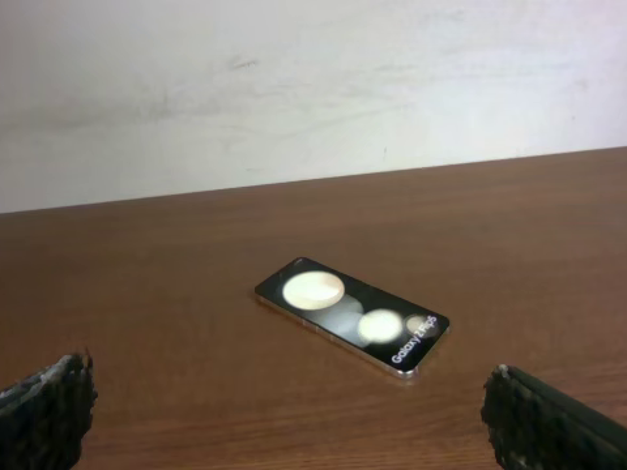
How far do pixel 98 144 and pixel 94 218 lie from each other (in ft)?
0.34

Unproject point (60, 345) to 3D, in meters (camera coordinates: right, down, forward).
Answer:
(-0.223, 0.097, 0.363)

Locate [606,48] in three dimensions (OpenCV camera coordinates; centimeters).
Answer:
(38.0, -24.1, 55.9)

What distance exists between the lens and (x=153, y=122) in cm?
57.1

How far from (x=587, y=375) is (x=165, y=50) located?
551mm

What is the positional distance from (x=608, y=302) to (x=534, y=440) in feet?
1.10

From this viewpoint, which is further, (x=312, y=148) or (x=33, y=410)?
(x=312, y=148)

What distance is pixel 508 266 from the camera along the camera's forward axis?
40.6cm

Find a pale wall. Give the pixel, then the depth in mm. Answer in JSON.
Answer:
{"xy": [297, 78], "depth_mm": 555}

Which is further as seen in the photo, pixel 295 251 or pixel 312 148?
pixel 312 148

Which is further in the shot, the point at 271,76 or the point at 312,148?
the point at 312,148

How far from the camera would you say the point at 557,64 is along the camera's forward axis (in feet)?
1.86

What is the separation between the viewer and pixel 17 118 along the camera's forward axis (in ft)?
1.83

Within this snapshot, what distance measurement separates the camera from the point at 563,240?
43.5cm

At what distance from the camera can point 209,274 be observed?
439 millimetres

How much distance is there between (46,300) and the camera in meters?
0.42

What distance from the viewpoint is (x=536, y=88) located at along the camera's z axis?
0.58m

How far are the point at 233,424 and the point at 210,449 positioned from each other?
0.02 metres
